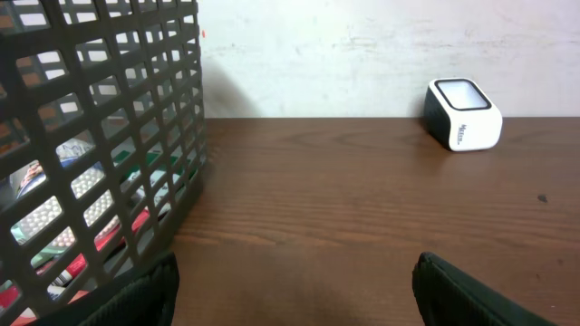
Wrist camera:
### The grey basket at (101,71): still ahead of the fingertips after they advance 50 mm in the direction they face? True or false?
true

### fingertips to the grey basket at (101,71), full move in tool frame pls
Go 0.117 m left, 0.044 m up and 0.116 m forward.

